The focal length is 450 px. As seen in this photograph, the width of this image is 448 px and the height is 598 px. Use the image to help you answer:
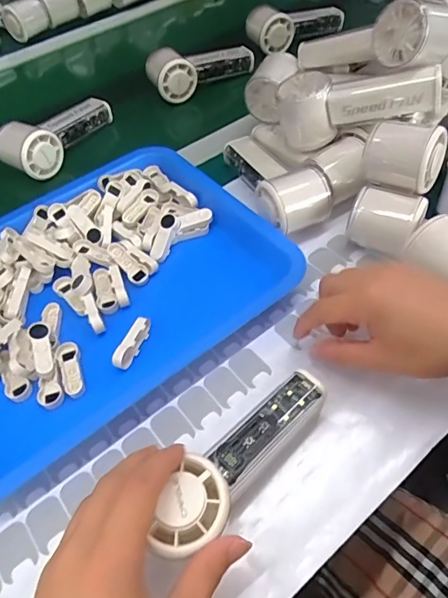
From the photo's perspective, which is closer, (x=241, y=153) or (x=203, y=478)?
(x=203, y=478)

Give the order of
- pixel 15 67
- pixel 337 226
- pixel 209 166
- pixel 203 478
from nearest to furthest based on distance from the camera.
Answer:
1. pixel 203 478
2. pixel 337 226
3. pixel 209 166
4. pixel 15 67

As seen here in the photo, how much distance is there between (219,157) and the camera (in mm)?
531

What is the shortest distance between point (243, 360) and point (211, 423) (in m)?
0.059

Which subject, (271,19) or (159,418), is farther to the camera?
(271,19)

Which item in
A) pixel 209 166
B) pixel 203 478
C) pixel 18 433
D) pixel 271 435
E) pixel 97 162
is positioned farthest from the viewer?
pixel 97 162

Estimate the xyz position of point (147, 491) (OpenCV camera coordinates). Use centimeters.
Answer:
(-3.9, 9.7, 22.6)

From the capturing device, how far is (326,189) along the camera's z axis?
1.418 feet

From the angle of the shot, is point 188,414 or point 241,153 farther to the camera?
point 241,153

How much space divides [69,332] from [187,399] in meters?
0.125

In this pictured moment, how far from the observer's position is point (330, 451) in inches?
12.97

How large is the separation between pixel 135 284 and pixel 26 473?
183 mm

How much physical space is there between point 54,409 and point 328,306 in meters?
0.227

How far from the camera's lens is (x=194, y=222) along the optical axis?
451mm

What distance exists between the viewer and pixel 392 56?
0.422 metres

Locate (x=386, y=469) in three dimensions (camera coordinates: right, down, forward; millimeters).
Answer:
(115, 121, 319)

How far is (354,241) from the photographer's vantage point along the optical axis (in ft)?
1.400

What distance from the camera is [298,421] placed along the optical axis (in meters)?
0.309

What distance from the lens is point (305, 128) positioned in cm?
46.0

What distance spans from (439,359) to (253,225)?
211 millimetres

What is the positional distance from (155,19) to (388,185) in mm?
746

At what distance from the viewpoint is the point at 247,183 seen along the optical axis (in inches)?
19.37

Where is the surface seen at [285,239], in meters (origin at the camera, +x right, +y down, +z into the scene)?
(0.056, -0.054, 0.411)
